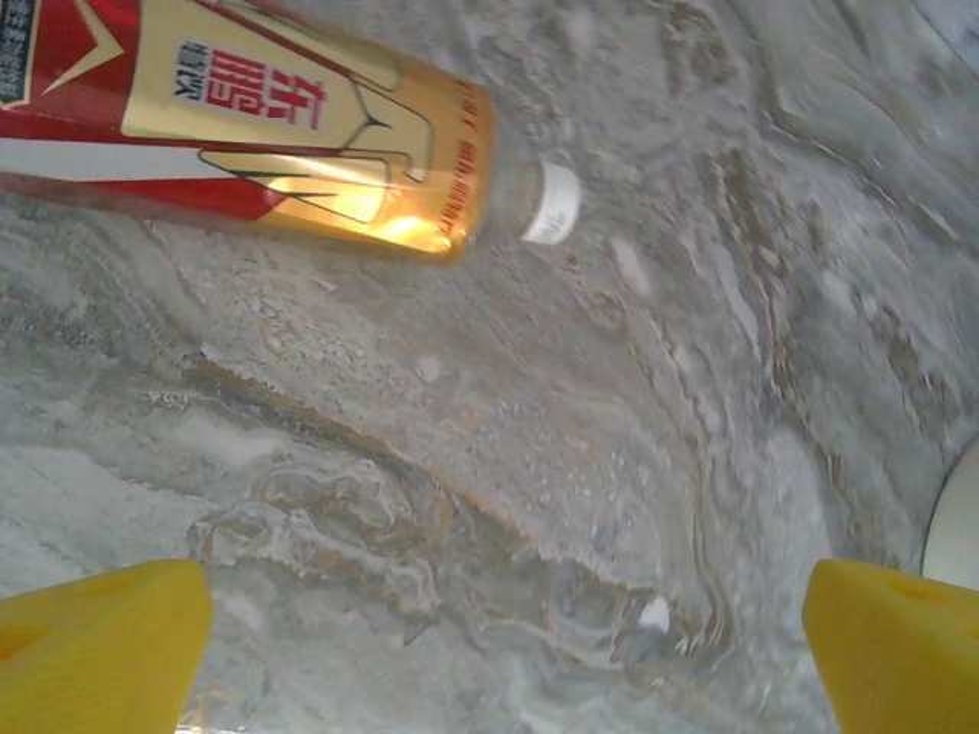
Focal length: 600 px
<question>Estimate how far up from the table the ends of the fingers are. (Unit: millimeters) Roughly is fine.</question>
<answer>156</answer>
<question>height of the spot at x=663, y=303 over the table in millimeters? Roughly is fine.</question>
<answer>0</answer>
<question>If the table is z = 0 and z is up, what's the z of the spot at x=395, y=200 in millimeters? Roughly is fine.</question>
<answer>59</answer>
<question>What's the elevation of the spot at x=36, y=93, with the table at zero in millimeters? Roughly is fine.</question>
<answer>64</answer>
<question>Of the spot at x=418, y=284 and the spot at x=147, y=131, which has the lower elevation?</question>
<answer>spot at x=418, y=284</answer>
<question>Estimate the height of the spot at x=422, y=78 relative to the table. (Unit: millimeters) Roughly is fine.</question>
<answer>60</answer>
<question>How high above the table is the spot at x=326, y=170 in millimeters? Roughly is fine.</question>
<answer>62</answer>
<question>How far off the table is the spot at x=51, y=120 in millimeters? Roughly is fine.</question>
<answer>63</answer>
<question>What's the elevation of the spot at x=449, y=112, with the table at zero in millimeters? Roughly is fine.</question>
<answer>63</answer>
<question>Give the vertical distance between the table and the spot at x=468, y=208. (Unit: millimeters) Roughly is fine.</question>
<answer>59</answer>
